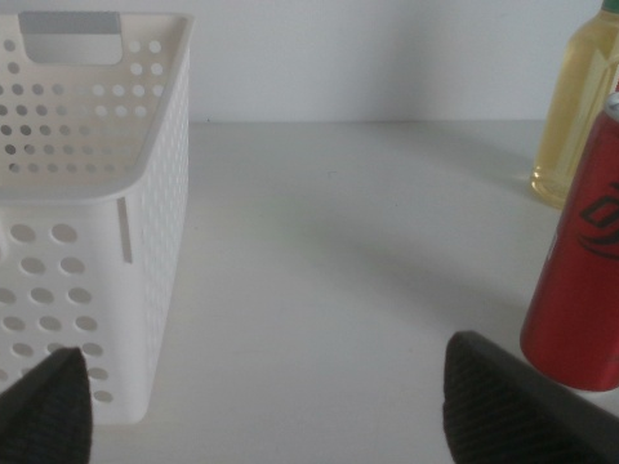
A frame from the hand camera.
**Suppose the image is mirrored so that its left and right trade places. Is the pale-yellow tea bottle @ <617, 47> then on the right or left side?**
left

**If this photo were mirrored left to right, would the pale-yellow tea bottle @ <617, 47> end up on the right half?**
no

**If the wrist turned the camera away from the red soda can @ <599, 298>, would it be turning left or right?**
left

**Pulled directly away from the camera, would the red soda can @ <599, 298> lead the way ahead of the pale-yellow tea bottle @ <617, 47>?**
no

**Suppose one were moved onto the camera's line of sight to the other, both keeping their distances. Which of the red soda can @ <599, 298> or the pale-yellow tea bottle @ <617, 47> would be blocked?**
the pale-yellow tea bottle

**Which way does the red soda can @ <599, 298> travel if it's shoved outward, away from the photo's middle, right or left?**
right

